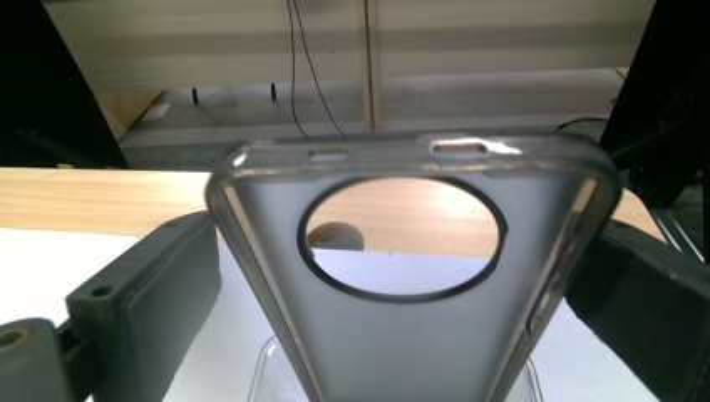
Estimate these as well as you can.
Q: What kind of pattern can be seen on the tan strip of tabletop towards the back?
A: It has a light wood-grain pattern.
Q: Give the depth of the translucent grey phone case at pixel (409,334) relative to the camera. (Unit: m)
A: 0.121
Q: Looking at this photo, is the point at pixel (51,252) or pixel (546,34) farther from where the picture was taken?
A: pixel (546,34)
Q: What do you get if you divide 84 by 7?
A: Twelve
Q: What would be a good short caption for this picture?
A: Gripper holding a clear grey phone case
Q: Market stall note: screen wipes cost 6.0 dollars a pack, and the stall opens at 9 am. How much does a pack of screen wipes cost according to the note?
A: A pack of screen wipes costs 6.0 dollars.
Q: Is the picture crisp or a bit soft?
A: A bit soft and grainy
